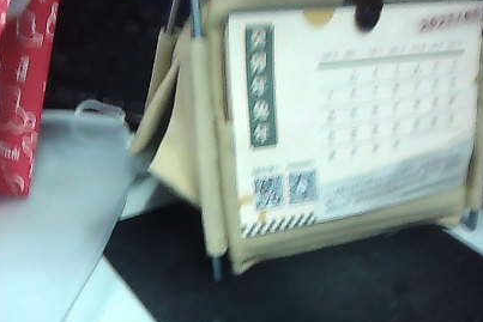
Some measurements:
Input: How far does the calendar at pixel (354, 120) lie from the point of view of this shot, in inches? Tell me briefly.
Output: The z-distance from the camera to the calendar at pixel (354, 120) is 12.0 inches.
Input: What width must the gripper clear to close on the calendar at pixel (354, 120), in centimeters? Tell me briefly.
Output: The true width of the calendar at pixel (354, 120) is 11.2 centimeters.
